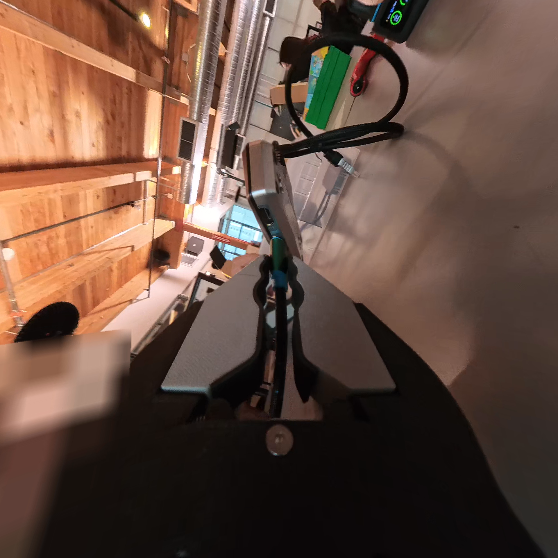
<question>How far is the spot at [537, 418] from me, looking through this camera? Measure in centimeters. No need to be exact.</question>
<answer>7</answer>
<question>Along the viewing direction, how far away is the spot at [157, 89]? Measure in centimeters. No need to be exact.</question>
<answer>340</answer>
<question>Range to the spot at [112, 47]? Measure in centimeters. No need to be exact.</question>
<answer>295</answer>
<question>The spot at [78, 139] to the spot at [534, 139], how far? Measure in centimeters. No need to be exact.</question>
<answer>415</answer>
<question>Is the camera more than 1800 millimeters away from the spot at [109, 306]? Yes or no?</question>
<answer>Yes.</answer>
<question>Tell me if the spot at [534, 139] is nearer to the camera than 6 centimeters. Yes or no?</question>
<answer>No.</answer>
